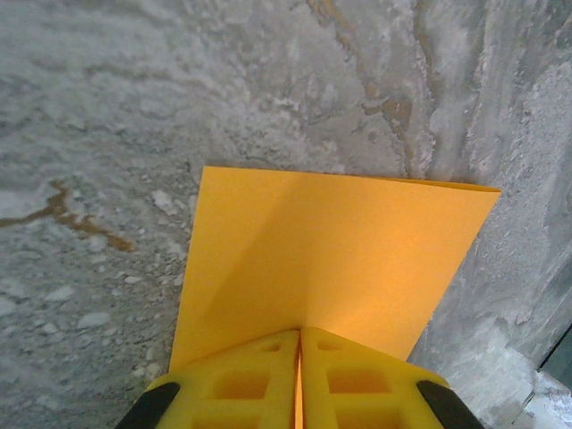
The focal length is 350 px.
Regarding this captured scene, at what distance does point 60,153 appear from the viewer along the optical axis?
0.04 m

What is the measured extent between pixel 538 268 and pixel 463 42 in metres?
0.18

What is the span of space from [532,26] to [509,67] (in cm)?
1.0

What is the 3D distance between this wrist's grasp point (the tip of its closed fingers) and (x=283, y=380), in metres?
0.03

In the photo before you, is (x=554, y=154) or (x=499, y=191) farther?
(x=554, y=154)

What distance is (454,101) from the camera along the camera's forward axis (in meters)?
0.08

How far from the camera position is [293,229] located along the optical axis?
71mm

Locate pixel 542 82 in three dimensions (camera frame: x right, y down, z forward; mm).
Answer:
(75, -39, 103)

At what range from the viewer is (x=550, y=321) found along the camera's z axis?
329 millimetres

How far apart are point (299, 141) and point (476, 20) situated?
0.160 feet

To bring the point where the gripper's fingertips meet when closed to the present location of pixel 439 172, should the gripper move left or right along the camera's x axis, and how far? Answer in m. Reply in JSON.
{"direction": "right", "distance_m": 0.039}

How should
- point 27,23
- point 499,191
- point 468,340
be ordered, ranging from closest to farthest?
point 27,23, point 499,191, point 468,340

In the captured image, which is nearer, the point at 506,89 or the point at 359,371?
the point at 359,371

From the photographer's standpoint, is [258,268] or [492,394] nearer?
[258,268]

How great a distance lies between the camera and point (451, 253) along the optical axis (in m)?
0.12

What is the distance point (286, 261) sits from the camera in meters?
0.07

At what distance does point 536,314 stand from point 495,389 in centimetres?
11.4

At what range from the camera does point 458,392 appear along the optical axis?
0.804 ft

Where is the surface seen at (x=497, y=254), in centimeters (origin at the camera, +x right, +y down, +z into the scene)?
(9.1, 1.7, 15.2)

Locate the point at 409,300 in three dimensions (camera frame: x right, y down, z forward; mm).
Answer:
(40, 29, 116)

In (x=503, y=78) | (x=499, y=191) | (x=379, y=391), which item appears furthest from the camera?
(x=499, y=191)

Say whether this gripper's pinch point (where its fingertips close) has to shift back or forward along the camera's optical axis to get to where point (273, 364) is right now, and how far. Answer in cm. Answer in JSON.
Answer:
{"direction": "back", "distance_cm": 2.3}

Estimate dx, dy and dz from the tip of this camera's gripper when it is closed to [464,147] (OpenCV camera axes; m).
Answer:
(0.046, -0.054, 0.002)

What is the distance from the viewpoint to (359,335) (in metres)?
0.11

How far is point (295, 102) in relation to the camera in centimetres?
5.8

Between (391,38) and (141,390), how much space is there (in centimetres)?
8.3

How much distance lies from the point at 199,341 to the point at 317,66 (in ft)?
0.19
